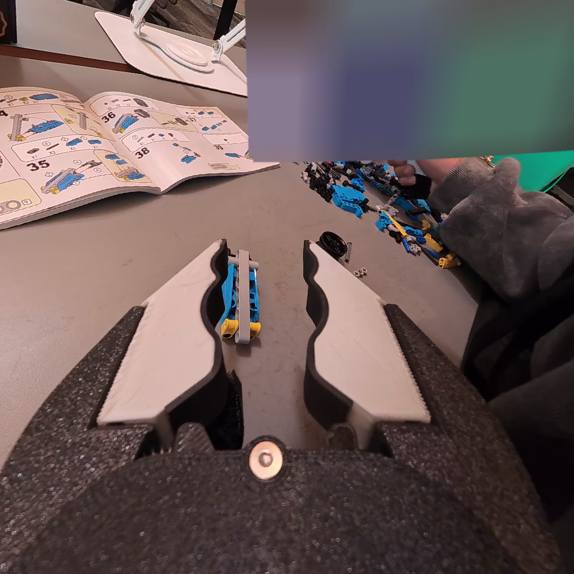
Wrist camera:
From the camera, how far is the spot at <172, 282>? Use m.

0.100 meters

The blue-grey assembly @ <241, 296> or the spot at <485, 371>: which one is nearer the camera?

The blue-grey assembly @ <241, 296>

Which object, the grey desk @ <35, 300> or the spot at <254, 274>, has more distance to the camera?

The spot at <254, 274>

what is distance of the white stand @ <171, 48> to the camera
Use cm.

41.0 centimeters

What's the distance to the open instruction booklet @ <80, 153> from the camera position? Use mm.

204 millimeters

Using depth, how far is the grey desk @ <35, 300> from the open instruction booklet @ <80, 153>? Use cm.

12.1 centimeters

